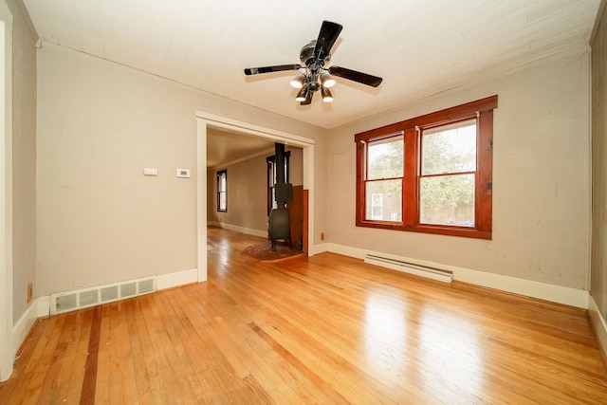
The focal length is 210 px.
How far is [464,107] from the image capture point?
2891 mm

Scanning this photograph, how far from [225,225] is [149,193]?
647 centimetres

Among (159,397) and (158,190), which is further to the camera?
(158,190)

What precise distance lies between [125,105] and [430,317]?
390 cm

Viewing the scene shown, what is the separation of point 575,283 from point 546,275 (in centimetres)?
19

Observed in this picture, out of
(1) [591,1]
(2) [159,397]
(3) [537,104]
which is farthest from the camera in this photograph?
(3) [537,104]

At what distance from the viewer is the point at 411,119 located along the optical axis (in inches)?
134

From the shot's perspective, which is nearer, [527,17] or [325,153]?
[527,17]

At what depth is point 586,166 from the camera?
7.02ft

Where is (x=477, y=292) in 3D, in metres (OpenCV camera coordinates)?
(2.09, 1.08, 2.58)

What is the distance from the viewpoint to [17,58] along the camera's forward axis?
5.19 ft

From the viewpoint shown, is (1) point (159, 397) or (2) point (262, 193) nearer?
(1) point (159, 397)

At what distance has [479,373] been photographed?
4.46 ft

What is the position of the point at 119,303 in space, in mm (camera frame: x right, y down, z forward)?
(-1978, 1088, 2299)

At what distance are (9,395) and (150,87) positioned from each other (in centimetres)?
283

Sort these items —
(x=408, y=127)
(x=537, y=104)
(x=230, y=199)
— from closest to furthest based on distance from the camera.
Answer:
1. (x=537, y=104)
2. (x=408, y=127)
3. (x=230, y=199)

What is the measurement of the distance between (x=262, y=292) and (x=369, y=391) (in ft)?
5.30

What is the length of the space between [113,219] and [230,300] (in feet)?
5.13

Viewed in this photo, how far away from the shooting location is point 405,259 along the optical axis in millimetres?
3475

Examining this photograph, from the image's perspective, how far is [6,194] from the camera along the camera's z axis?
131cm

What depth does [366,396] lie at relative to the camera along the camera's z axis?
1184mm

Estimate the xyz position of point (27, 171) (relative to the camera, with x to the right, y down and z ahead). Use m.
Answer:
(-2.33, -0.26, 1.81)

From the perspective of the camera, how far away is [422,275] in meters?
3.10
